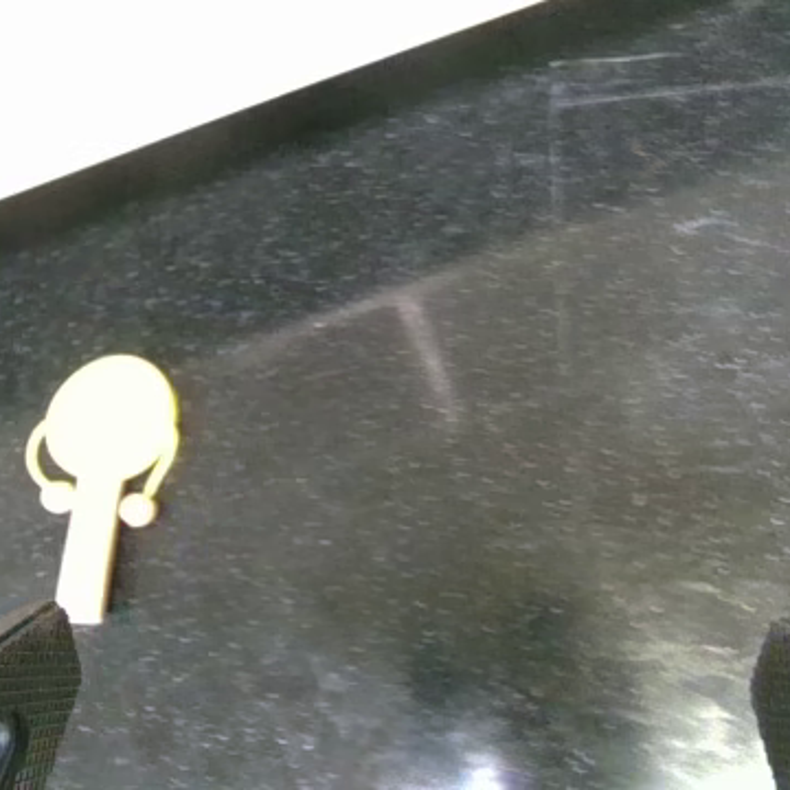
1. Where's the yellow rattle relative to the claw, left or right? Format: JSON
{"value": "left"}
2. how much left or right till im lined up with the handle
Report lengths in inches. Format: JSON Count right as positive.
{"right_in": -4.7}
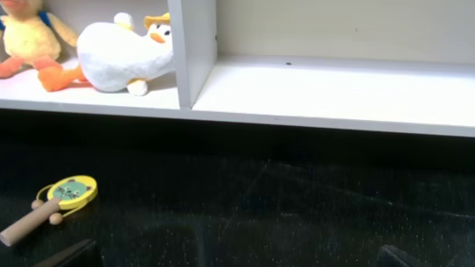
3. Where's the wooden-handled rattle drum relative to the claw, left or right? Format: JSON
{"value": "left"}
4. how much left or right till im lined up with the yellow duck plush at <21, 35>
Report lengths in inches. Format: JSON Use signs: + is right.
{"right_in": -11.5}
